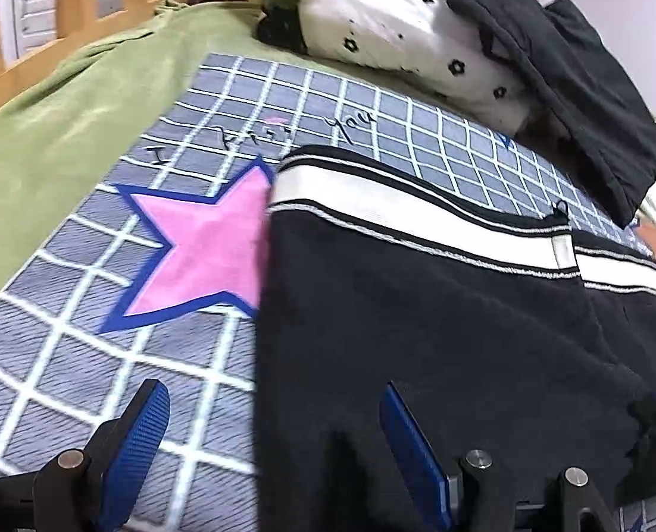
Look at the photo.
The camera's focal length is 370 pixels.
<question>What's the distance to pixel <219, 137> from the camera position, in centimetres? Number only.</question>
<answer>30.0</answer>
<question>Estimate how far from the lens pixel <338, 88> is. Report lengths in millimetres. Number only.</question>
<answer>394</answer>
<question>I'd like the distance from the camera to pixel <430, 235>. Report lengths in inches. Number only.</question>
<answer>9.4</answer>
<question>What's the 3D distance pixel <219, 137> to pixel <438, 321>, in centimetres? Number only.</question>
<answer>23.4</answer>
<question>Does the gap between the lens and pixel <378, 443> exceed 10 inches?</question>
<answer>nope</answer>
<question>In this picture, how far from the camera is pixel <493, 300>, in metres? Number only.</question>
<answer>0.222</answer>
